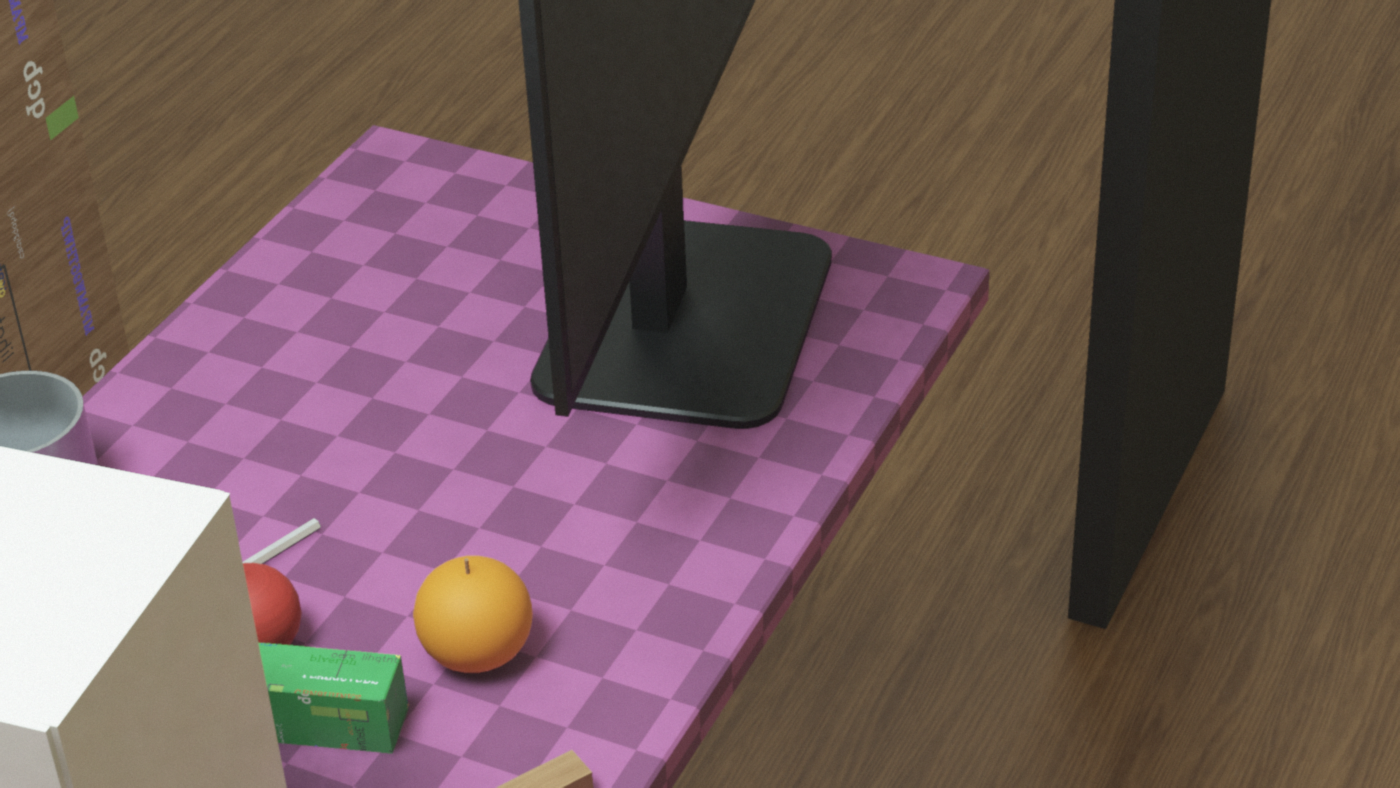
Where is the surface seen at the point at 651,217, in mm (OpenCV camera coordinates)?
(-30, -110, 1558)

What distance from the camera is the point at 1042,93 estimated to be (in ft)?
11.895

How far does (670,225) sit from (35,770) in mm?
717

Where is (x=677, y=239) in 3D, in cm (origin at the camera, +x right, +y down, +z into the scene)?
(-1.5, -10.4, 168.2)

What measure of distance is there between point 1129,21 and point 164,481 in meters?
1.339

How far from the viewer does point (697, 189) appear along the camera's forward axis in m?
3.455

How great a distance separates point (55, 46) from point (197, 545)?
1032 millimetres

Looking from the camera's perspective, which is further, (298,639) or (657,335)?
(657,335)

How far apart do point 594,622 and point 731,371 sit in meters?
0.244

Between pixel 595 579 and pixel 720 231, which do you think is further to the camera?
pixel 720 231

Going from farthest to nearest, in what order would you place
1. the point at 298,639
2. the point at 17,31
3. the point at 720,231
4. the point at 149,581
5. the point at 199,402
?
the point at 17,31 > the point at 720,231 > the point at 199,402 > the point at 298,639 > the point at 149,581

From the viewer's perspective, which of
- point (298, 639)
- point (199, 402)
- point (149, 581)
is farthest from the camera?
point (199, 402)

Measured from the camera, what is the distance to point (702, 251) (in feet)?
5.784

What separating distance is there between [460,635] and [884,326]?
43.3 cm

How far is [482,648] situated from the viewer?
1.412m

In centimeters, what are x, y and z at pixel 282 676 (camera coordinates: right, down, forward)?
(-23.2, 15.7, 138.9)

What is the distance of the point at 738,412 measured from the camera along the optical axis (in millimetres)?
1616

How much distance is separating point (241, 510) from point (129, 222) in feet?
6.423

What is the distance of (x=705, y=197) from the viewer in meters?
3.438

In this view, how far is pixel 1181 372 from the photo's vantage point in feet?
9.071

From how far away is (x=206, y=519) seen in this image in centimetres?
112.9

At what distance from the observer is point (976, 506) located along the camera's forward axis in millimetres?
2901

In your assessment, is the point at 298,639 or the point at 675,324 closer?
the point at 298,639
